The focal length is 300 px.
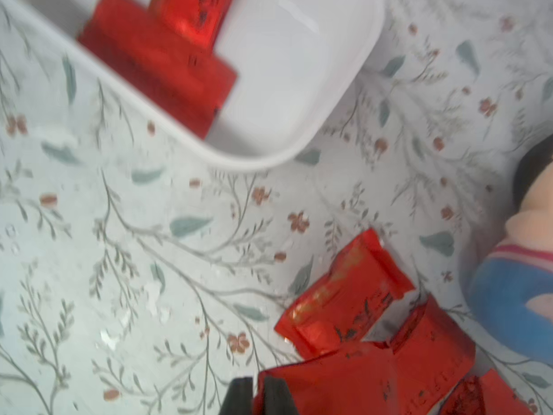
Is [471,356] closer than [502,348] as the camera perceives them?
Yes

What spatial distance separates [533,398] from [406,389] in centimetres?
12.6

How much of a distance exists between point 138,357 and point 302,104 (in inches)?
8.48

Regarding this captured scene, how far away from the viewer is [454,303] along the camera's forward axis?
0.26m

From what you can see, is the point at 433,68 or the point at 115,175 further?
the point at 433,68

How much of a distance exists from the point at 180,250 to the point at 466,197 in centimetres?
24.3

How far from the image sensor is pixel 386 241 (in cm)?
25.1

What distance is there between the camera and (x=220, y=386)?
20.9cm

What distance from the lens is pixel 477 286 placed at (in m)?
0.23

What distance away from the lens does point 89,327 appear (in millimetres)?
196

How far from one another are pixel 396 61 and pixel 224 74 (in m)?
0.15

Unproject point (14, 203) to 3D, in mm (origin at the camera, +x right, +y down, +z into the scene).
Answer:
(-182, -3, 197)

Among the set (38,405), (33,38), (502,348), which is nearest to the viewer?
(38,405)

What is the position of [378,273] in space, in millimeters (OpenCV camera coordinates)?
(72, 44, 217)

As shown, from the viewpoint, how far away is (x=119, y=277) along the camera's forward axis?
0.20 meters

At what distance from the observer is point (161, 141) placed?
223 millimetres

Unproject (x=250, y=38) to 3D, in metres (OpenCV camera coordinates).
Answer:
(-0.021, -0.124, 0.245)

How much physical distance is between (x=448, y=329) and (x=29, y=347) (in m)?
0.30

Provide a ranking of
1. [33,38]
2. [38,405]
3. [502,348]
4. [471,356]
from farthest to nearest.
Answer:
1. [502,348]
2. [471,356]
3. [33,38]
4. [38,405]

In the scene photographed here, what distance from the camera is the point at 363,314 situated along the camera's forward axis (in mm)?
211

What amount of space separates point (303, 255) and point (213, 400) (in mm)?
119

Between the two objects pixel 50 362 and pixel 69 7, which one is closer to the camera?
pixel 50 362

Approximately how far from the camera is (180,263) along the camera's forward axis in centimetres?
21.5
